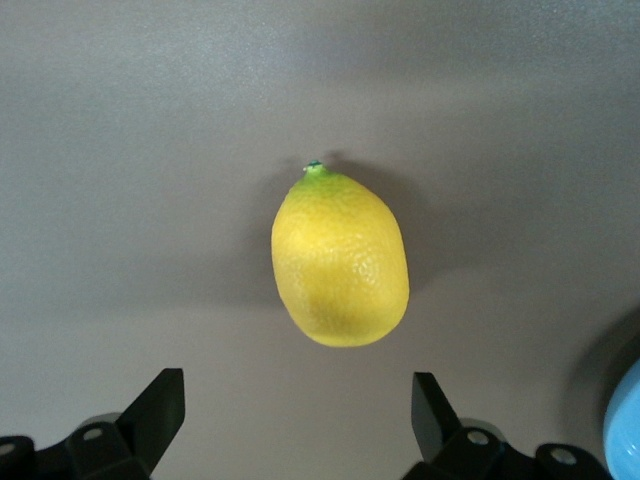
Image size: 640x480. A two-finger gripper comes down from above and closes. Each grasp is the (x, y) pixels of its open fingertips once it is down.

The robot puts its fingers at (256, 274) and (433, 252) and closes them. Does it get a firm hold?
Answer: Yes

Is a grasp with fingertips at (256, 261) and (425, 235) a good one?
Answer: Yes

